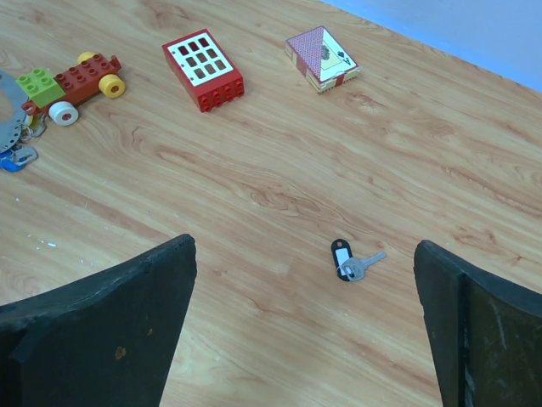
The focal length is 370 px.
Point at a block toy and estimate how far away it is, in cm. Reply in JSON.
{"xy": [206, 71], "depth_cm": 45.2}
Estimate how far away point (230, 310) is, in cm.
37.5
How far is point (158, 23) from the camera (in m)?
0.518
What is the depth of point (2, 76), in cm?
45.4
